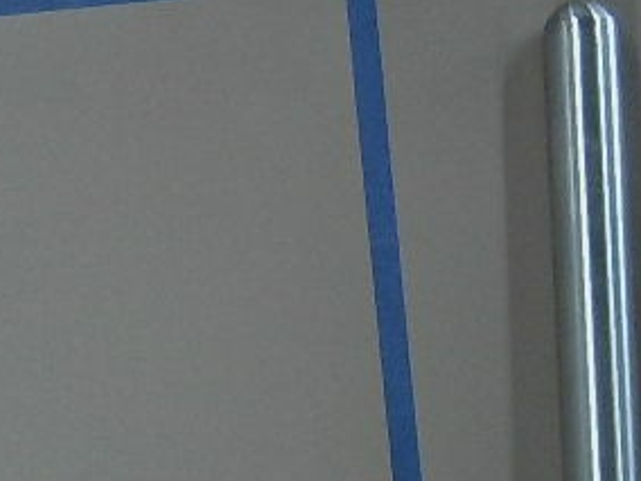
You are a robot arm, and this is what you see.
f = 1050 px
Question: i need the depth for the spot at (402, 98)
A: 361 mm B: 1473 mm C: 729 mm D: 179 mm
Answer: A

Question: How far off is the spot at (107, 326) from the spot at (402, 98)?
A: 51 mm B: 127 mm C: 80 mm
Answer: B

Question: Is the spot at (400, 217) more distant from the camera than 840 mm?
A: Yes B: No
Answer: B

